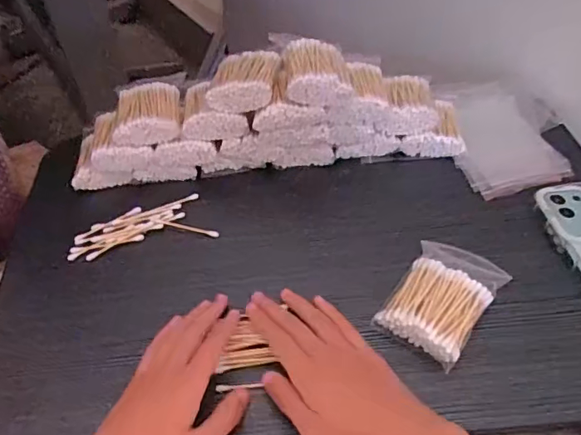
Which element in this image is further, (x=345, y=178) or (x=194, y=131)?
(x=345, y=178)

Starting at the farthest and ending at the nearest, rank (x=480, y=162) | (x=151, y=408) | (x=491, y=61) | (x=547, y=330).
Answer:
(x=491, y=61) → (x=480, y=162) → (x=547, y=330) → (x=151, y=408)

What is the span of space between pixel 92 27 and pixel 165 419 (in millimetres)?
921

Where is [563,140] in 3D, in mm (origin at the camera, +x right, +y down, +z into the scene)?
(281, -79, 547)

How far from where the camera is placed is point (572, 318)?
42.0 centimetres

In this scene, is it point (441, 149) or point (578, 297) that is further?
point (441, 149)

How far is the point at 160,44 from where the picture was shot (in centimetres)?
169.2

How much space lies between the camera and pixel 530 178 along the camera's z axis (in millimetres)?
508

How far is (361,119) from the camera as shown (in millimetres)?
505

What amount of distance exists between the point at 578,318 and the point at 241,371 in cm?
26.9

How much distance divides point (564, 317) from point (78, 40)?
3.229 feet

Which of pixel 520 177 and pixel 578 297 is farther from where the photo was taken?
pixel 520 177

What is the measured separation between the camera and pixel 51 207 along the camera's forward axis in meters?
0.482

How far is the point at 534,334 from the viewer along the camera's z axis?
16.62 inches

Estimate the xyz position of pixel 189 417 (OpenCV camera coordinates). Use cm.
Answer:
(-6.9, 13.7, 34.3)

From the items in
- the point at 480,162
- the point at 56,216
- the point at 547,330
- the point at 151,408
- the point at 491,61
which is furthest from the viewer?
the point at 491,61

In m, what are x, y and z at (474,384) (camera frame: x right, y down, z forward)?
(0.144, 0.132, 0.413)

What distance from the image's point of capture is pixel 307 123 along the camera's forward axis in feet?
1.608

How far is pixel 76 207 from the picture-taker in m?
0.501

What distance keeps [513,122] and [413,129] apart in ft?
0.401

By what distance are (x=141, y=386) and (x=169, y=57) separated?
5.028 ft

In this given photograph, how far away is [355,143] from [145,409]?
324mm

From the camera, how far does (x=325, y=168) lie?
1.805 ft
